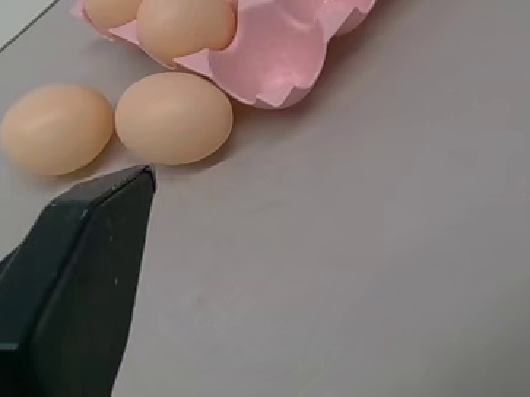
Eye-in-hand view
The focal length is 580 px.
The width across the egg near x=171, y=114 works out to 2 inches.
